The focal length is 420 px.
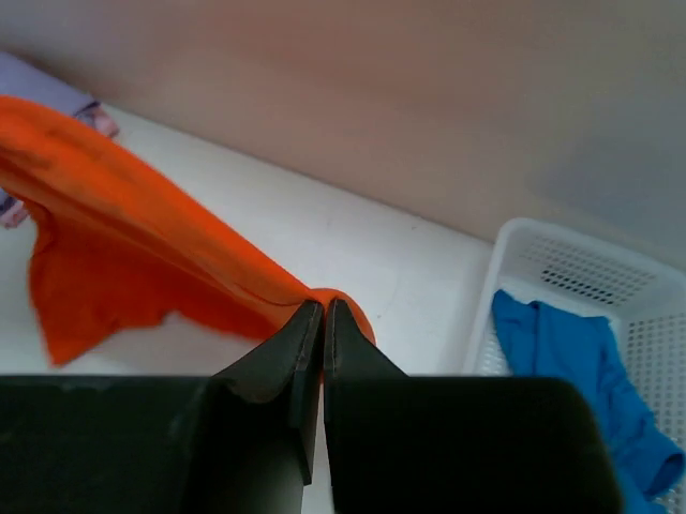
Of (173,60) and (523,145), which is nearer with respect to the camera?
(523,145)

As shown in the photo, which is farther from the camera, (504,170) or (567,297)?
(567,297)

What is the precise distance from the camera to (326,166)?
659mm

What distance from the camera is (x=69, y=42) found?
2.029ft

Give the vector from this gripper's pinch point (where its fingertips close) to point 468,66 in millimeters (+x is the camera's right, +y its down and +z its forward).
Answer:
(133, -215, 271)

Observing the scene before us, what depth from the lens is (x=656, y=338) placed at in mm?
568

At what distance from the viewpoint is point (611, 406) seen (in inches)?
21.32

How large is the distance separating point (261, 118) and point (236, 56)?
10.3 cm

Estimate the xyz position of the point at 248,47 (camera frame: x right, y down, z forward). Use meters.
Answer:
(-0.115, -0.260, 0.502)

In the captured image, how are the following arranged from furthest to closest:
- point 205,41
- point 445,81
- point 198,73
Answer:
point 198,73 > point 205,41 > point 445,81

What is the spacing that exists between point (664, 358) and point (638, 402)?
0.231 ft

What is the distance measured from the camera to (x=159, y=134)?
2.383 feet

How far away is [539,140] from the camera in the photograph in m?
0.47

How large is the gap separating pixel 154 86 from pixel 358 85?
0.34m

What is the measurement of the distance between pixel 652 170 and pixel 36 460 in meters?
0.56

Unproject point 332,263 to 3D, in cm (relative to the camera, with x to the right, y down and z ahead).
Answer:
(-1.6, 0.1, 64.0)

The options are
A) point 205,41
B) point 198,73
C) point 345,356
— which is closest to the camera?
point 345,356

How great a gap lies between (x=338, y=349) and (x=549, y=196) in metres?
0.53

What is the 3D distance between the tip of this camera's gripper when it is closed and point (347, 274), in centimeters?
48.5

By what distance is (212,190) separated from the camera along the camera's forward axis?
686 mm

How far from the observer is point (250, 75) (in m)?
0.54

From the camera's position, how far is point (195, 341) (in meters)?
0.57

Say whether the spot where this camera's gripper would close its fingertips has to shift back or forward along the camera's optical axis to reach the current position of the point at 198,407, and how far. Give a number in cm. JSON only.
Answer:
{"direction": "back", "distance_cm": 11.7}

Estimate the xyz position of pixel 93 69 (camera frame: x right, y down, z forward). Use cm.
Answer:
(-39.4, -30.7, 65.5)

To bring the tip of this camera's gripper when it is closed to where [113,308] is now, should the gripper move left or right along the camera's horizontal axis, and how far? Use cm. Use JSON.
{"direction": "left", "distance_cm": 30.5}

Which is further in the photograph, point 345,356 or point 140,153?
point 140,153

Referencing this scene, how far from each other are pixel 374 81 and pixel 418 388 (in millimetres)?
497
